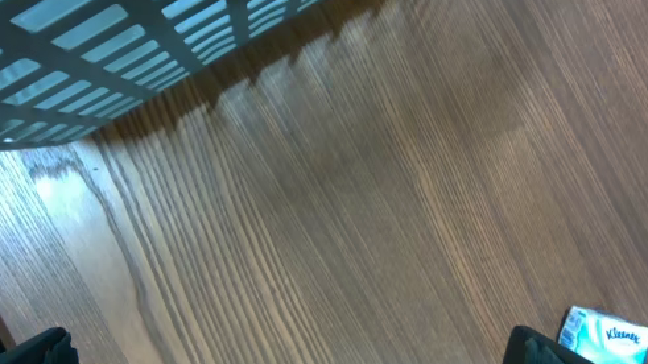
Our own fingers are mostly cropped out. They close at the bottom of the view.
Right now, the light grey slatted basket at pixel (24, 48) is 0.126 m from the gripper tips.
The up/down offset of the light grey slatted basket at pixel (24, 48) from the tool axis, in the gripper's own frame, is 0.056 m up.
